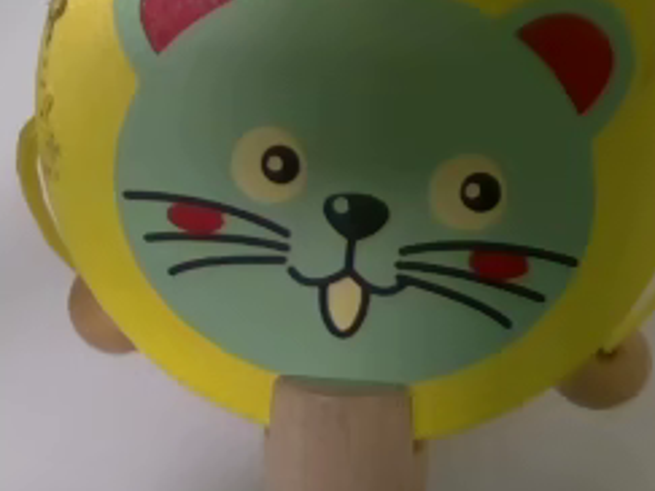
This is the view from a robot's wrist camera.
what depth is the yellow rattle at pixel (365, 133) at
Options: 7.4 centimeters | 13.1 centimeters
7.4 centimeters

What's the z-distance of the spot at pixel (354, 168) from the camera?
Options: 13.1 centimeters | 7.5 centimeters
7.5 centimeters

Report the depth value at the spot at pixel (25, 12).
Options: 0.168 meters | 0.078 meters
0.168 meters

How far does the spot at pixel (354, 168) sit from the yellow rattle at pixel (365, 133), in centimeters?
0.3 centimeters

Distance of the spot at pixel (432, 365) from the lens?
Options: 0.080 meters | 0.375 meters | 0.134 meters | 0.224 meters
0.080 meters

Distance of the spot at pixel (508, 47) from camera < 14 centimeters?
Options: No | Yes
Yes

